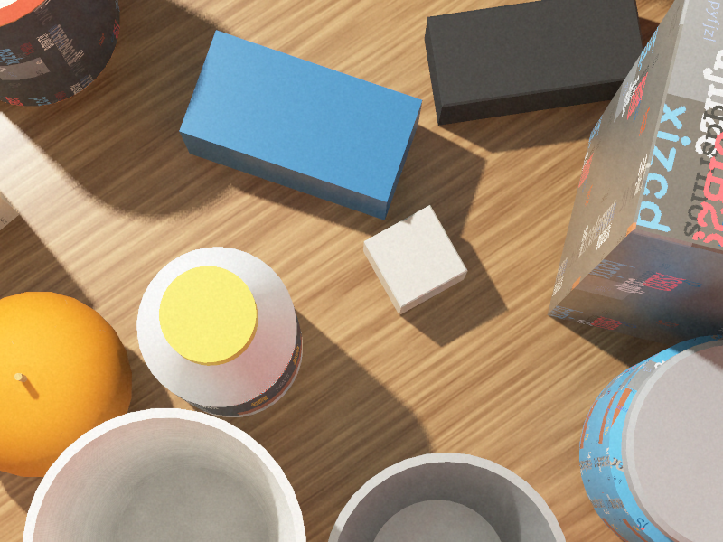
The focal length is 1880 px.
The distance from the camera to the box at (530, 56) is 68 cm.
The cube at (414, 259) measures 3 cm across.
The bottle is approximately 5 cm in width.
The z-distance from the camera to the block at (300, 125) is 67 cm.
